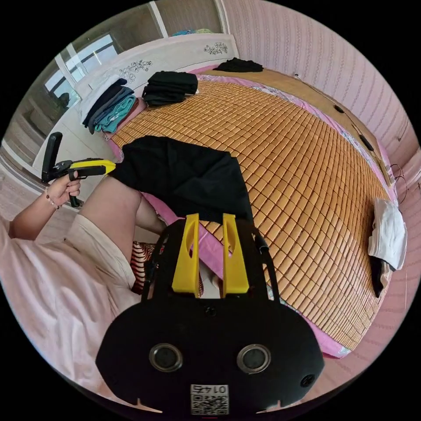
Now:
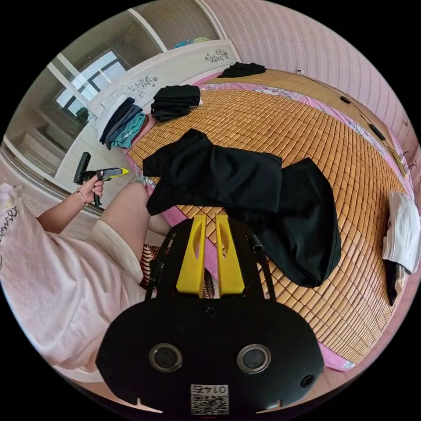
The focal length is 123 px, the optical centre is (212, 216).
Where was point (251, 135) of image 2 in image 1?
[251, 130]
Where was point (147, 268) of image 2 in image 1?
[140, 269]
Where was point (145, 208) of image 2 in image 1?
[132, 200]
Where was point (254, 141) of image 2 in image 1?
[255, 137]
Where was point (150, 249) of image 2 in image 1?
[141, 247]
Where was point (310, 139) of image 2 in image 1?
[307, 142]
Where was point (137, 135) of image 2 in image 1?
[124, 119]
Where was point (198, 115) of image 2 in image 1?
[193, 104]
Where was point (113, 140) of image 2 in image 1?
[98, 123]
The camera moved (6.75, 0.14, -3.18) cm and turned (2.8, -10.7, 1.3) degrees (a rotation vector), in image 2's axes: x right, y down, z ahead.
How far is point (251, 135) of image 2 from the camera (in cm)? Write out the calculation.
In image 1: (251, 130)
Lens distortion: too large to triangulate
Depth by eye ≈ 42.5 cm
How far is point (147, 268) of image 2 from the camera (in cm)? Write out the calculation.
In image 1: (140, 269)
Lens distortion: too large to triangulate
Depth by eye ≈ 38.5 cm
